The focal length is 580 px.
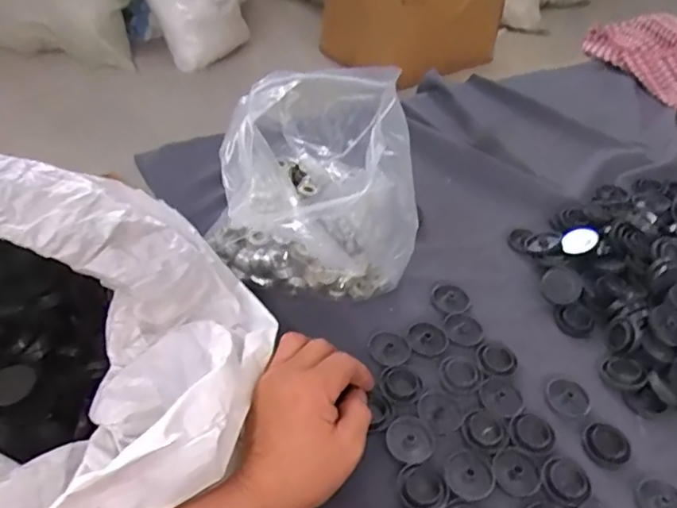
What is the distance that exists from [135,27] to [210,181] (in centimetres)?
193.3

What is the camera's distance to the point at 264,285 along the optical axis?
1.628 ft

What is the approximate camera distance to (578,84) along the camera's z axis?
2.782 feet

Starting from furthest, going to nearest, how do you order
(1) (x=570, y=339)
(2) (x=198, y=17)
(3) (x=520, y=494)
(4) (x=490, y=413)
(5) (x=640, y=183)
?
(2) (x=198, y=17)
(5) (x=640, y=183)
(1) (x=570, y=339)
(4) (x=490, y=413)
(3) (x=520, y=494)

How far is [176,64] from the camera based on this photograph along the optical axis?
2.040 metres

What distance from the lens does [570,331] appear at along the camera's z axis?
0.504 m

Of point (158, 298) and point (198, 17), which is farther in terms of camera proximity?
point (198, 17)

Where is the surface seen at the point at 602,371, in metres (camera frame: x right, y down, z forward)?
(0.216, 0.096, 0.470)

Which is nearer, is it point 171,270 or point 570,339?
point 171,270

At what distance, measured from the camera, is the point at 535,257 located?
56.1cm

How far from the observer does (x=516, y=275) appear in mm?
554

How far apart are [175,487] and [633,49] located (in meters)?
0.922

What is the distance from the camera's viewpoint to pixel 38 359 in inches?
17.16

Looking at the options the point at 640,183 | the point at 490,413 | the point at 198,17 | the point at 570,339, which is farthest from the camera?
the point at 198,17

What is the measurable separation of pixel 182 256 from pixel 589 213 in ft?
1.349

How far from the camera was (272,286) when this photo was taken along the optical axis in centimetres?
49.7

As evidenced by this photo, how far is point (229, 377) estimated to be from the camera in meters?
0.368

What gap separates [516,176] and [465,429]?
1.099 ft

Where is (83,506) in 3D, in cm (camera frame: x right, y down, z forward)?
(-13.8, 13.6, 31.1)

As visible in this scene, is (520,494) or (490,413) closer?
(520,494)

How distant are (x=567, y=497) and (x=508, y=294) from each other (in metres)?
0.192

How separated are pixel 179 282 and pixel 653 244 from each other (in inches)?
16.37

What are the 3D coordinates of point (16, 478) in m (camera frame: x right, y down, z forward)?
(-0.185, 0.129, 0.331)
